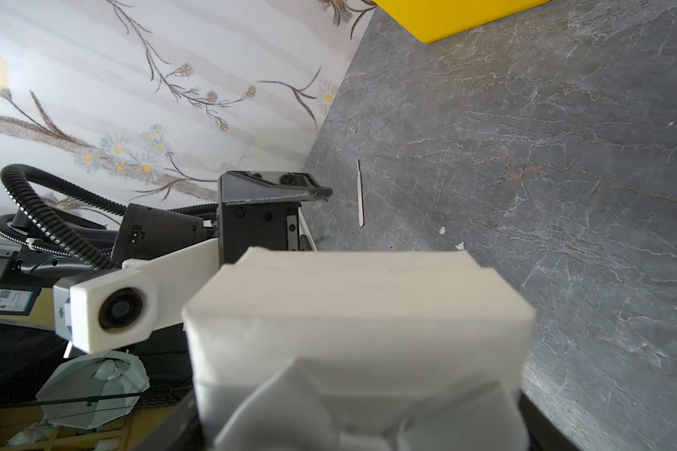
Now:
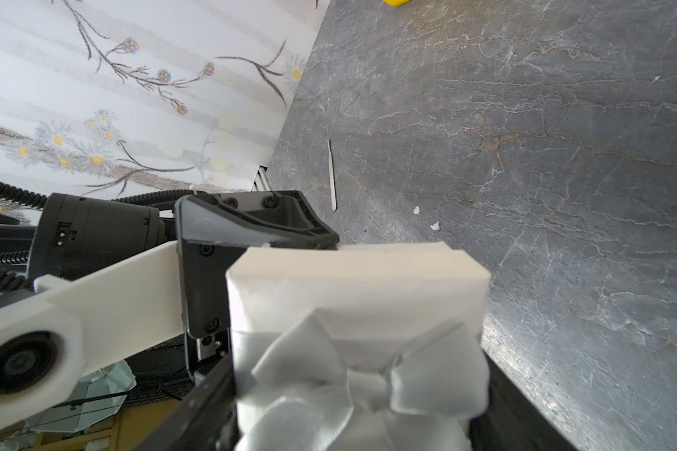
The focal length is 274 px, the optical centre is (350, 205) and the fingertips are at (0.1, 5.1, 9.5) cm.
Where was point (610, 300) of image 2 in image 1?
[627, 324]
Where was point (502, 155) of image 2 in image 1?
[526, 184]
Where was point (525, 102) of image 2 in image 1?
[548, 137]
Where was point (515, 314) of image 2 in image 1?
[537, 333]
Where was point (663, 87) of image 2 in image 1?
out of view
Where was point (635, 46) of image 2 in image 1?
[651, 94]
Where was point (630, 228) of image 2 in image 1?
[647, 258]
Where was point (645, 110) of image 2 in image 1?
[661, 151]
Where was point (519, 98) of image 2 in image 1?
[542, 133]
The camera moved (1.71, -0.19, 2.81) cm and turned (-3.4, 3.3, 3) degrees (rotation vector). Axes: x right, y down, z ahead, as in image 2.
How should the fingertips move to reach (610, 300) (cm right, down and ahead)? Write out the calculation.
In image 1: (627, 324)
Lens distortion: small, but non-square pixels can throw off triangulation
Depth by eye: about 16.9 cm
Right of the camera: about 16.1 cm
Down from the camera: about 5.6 cm
Offset = (right, down, depth) - fingertips = (16.1, 5.6, 16.9) - (0.1, 5.1, 9.5) = (16.0, 0.5, 7.4) cm
Between the fingers? no
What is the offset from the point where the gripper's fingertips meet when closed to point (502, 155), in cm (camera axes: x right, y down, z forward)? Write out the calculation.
In image 1: (526, 184)
Lens distortion: small
With the camera's turn undone = (526, 184) rotated by (3.4, -3.3, -3) degrees = (504, 160)
Parallax in y = 160 - 155 = 5 px, too small to triangulate
Depth by eye: about 23.5 cm
Right of the camera: about 13.0 cm
Down from the camera: about -4.0 cm
Offset = (right, down, depth) - fingertips = (13.0, -4.0, 23.5) - (0.1, 5.1, 9.5) = (12.9, -9.1, 14.0) cm
Between the fingers? no
